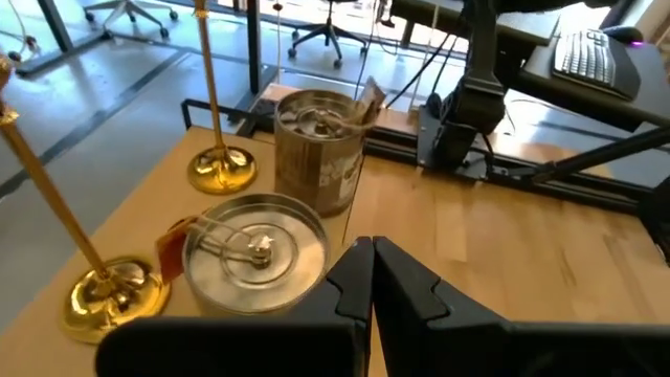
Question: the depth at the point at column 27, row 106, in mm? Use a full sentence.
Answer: Looking through the camera, the point at column 27, row 106 is about 1906 millimeters away.

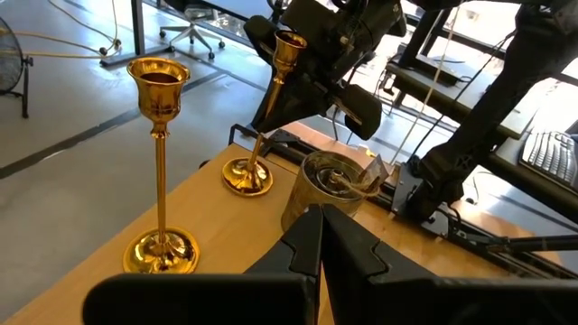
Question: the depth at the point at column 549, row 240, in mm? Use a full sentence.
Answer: Looking through the camera, the point at column 549, row 240 is about 538 millimeters away.

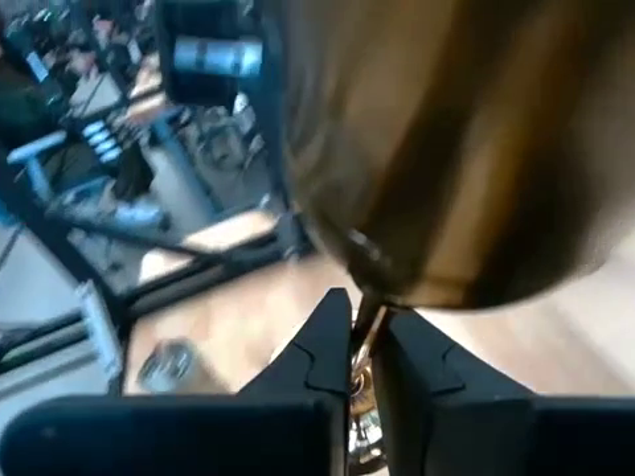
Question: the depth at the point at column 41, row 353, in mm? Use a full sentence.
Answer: Looking through the camera, the point at column 41, row 353 is about 744 millimeters away.

